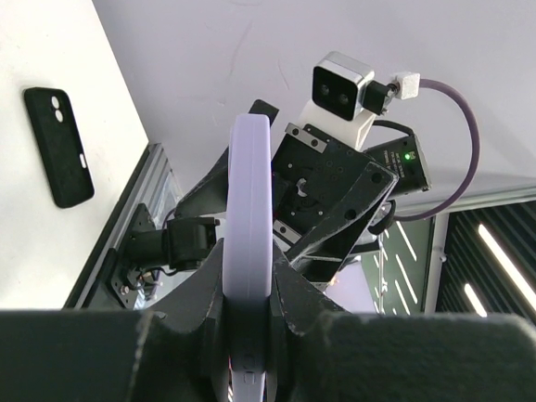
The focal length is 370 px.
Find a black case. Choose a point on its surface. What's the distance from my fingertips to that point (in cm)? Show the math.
Where the fingertips would meet: at (248, 244), depth ≈ 14.9 cm
Black case: at (57, 138), depth ≈ 45.9 cm
Forward = object depth − fingertip depth = 45.9 − 14.9 = 31.0 cm
Right of the fingertips ≈ -24.6 cm
Down from the fingertips ≈ -9.8 cm
Distance = √(forward² + right² + down²) = √(31.0² + (-24.6)² + (-9.8)²) = 40.8 cm
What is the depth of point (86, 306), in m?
0.47
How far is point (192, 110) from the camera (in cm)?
79.1
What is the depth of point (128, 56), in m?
0.71
